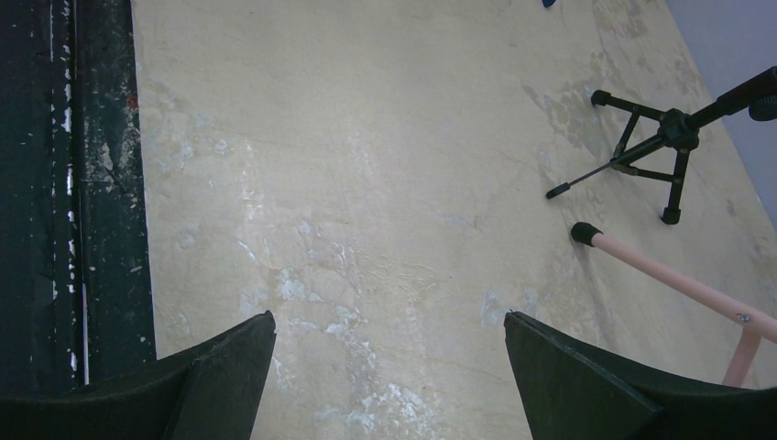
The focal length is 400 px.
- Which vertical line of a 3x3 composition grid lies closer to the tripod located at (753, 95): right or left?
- right
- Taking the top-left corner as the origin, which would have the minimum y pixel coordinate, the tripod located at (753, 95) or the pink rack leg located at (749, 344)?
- the tripod
